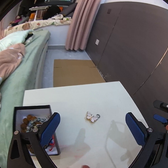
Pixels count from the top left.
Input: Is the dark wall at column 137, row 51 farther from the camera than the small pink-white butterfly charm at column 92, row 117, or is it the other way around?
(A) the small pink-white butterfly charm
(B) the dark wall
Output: B
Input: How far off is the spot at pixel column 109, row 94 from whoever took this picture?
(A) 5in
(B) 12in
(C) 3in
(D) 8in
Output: B
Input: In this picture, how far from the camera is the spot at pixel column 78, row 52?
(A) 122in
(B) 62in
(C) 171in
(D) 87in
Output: B
